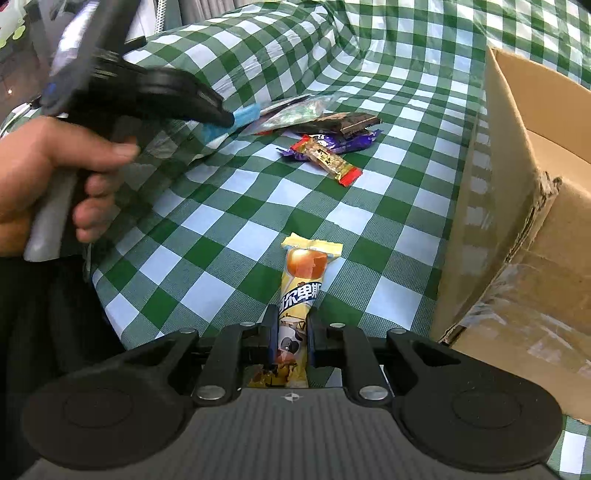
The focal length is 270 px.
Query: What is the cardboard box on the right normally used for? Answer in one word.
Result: storage
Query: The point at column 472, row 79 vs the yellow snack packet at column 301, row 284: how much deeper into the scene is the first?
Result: I'd say 9.1 inches.
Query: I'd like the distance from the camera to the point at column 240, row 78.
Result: Depth: 12.9 inches.
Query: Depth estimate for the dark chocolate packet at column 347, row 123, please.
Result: Roughly 10.2 inches from the viewpoint.
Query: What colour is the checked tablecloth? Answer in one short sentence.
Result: The tablecloth is green and white.
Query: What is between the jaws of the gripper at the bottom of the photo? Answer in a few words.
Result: a yellow snack packet
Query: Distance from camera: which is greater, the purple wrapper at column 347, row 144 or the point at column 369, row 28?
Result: The farther one is the point at column 369, row 28.
